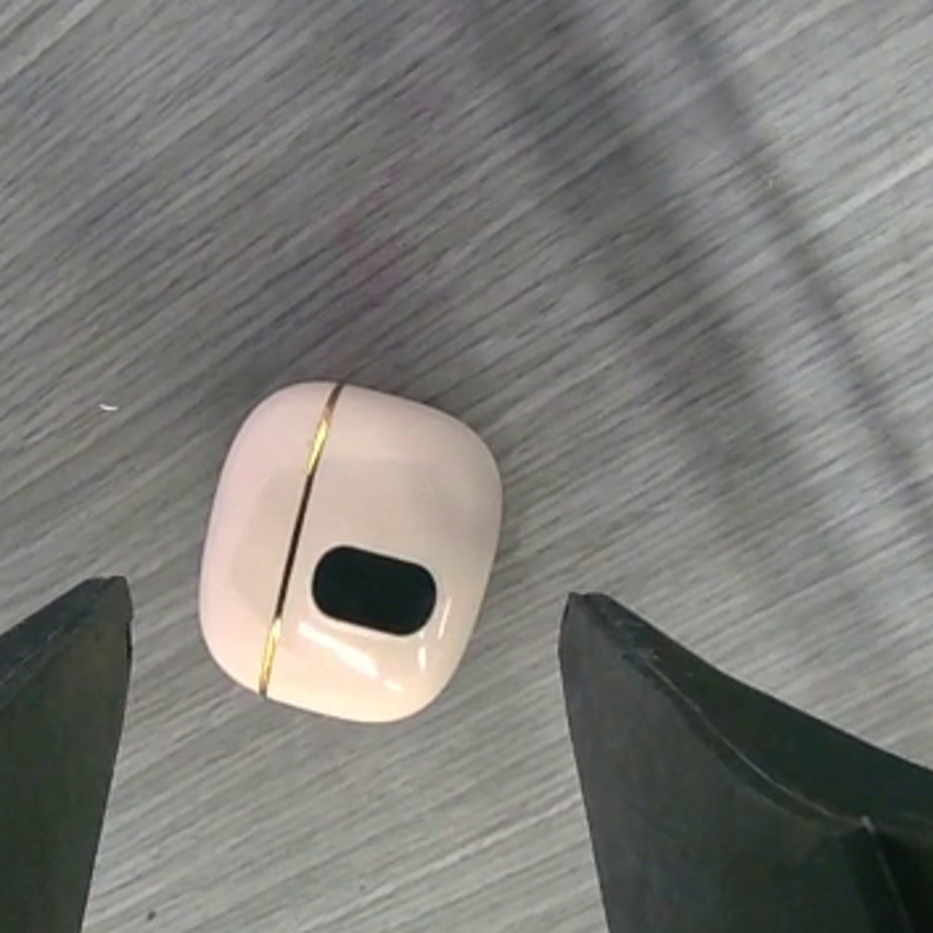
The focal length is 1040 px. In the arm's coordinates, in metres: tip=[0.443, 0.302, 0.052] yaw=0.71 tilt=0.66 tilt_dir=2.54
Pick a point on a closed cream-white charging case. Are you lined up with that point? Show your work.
Closed cream-white charging case: pixel (347, 551)
Spot straight below the gripper: (352, 605)
Error right in the picture ~ -0.001 m
Error up in the picture ~ 0.008 m
Picture right, in the arm's axes = (cos(yaw), sin(yaw)) = (cos(0.71), sin(0.71)) = (0.758, 0.652)
Picture up, in the arm's axes = (-sin(yaw), cos(yaw)) = (-0.652, 0.758)
Move = error right * picture right + error up * picture up = -0.001 * (0.758, 0.652) + 0.008 * (-0.652, 0.758) = (-0.006, 0.005) m
New position = tip + move = (0.443, 0.302) + (-0.006, 0.005) = (0.437, 0.307) m
Distance to move = sqrt((-0.006)**2 + 0.005**2) = 0.008 m
Lined up (within 0.02 m)? 0.008 < 0.02, so yes
